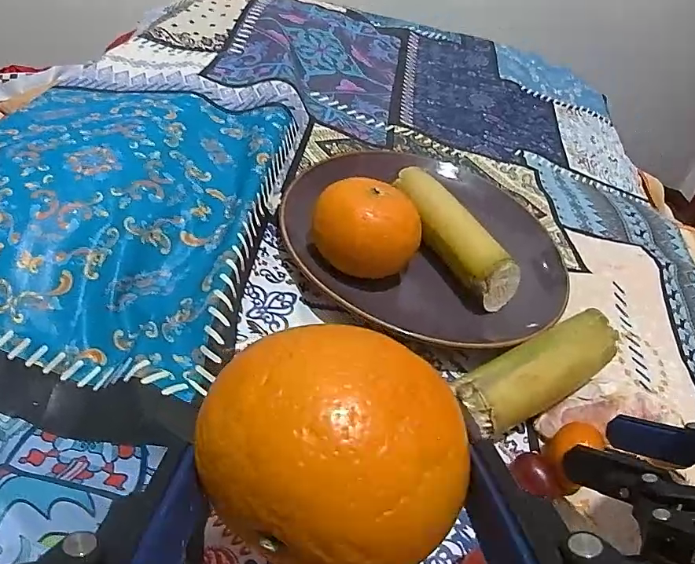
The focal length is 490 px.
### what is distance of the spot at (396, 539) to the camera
8 cm

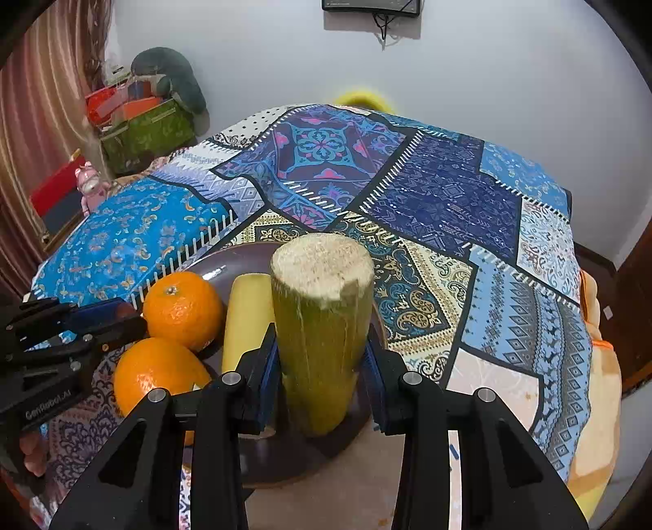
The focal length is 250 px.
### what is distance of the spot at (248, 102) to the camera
108 cm

